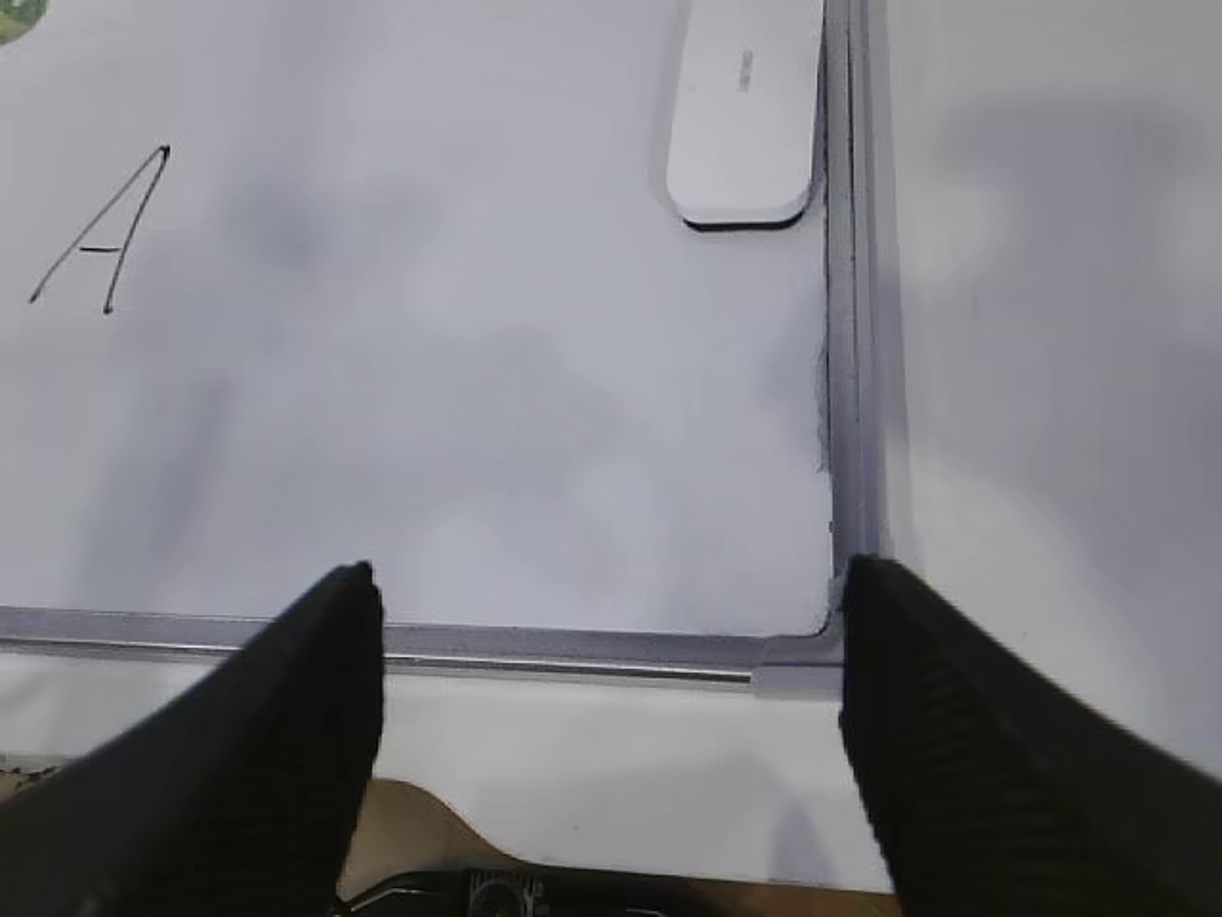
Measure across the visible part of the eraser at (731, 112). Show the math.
True size ≈ 6.2 cm
Edges: (672, 108), (815, 118)
Size in the image = sqrt((815 - 672)^2 + (118 - 108)^2) = 143 px
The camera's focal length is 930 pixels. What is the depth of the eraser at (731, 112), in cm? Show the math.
Distance from the camera = focal length * true size / size in the image = 930 * 6.2 / 143 = 40.3 cm
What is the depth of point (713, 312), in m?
0.403
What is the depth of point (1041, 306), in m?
0.380
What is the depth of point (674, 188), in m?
0.401
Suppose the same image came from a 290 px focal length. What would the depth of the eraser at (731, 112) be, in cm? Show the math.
Distance from the camera = focal length * true size / size in the image = 290 * 6.2 / 143 = 12.6 cm
